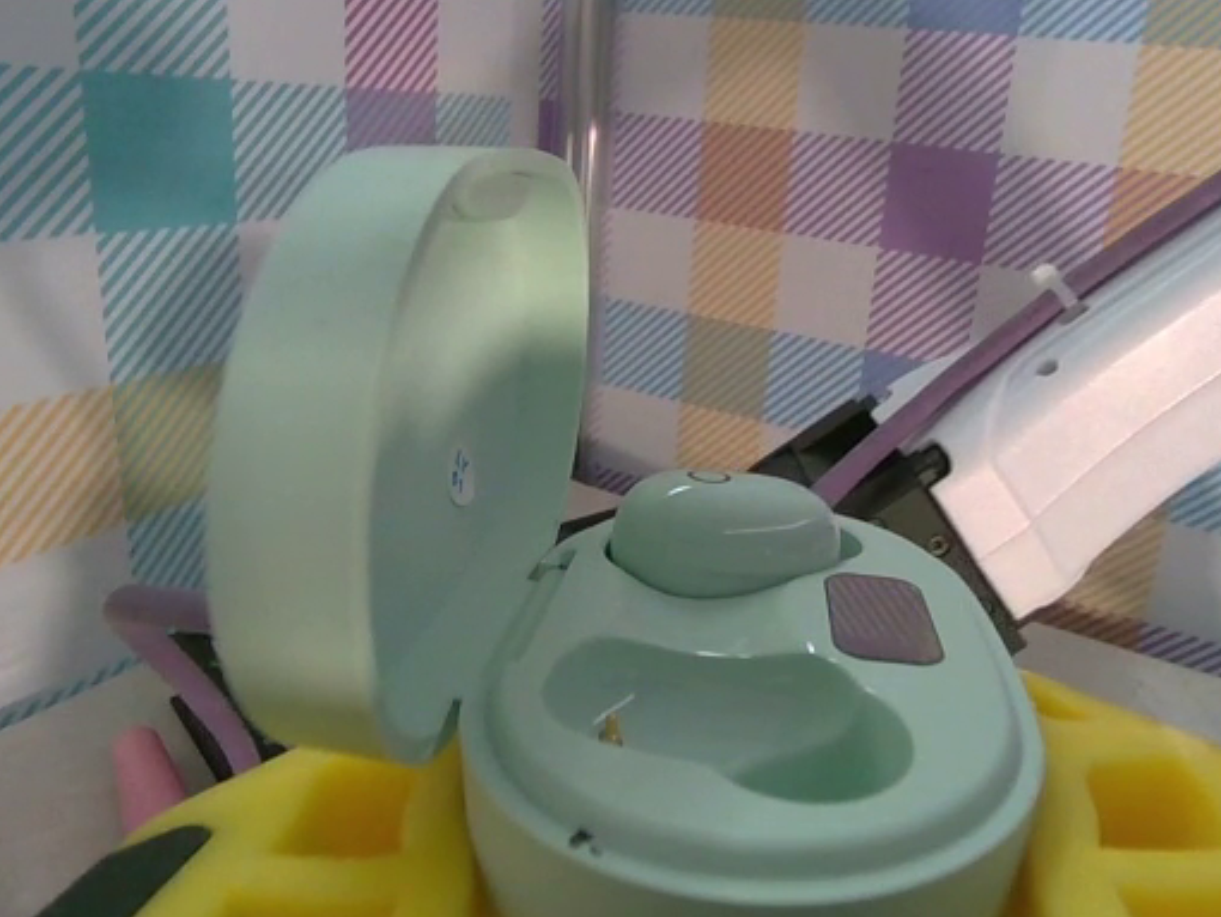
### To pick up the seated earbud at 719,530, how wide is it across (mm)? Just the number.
11

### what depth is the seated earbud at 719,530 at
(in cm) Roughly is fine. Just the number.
8

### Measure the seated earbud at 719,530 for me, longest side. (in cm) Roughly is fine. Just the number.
2

